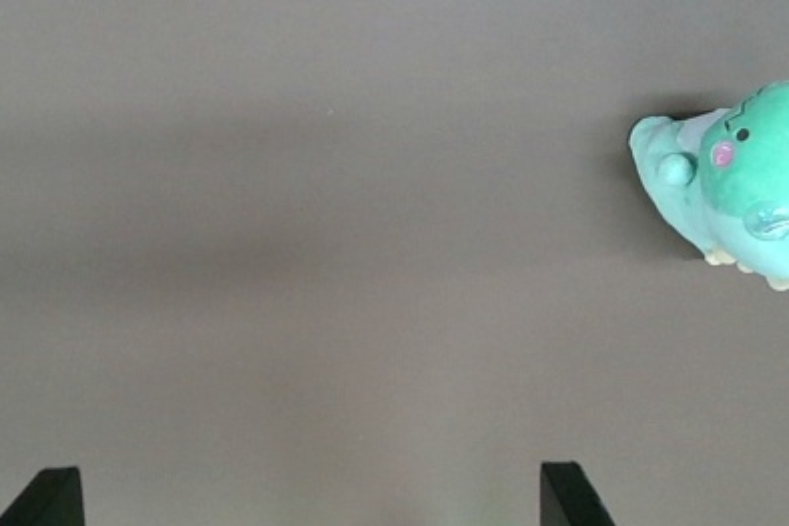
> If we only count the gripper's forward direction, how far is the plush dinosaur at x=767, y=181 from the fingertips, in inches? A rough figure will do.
12 in
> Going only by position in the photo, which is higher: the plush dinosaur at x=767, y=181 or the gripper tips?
The plush dinosaur at x=767, y=181
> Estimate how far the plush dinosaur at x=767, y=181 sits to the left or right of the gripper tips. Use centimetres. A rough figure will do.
Right 26 cm
